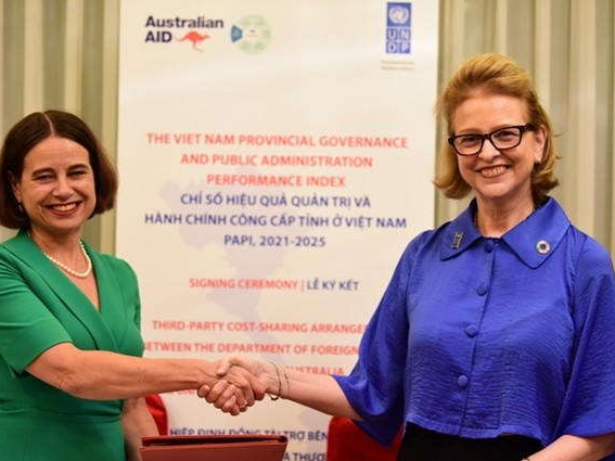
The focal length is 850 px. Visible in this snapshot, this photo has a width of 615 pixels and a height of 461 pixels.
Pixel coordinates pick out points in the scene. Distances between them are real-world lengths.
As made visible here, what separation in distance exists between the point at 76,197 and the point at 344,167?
4.55 ft

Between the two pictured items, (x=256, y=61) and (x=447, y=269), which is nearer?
(x=447, y=269)

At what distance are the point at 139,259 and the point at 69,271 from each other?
1.11 meters

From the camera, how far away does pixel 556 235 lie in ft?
6.97

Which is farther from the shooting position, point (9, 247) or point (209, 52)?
point (209, 52)

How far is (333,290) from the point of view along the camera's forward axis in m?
3.45

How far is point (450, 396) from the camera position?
2.08m

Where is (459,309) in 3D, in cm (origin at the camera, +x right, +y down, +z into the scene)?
(38, 20, 212)

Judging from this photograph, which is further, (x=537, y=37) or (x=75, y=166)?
(x=537, y=37)

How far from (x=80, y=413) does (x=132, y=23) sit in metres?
1.81

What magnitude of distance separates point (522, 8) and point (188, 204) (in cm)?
175

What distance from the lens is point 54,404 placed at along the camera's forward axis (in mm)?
2162

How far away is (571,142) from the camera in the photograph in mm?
3796

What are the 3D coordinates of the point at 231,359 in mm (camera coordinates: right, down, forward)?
(-230, 390, 2580)

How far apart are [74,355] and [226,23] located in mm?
1792

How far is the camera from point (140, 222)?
343 centimetres

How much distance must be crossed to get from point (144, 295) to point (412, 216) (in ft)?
3.69

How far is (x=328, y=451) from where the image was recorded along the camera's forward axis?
3.31 metres

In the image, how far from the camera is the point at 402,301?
92.6 inches

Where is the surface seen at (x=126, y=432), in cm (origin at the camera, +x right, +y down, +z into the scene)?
(-53, 59, 248)

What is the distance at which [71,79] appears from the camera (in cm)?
373
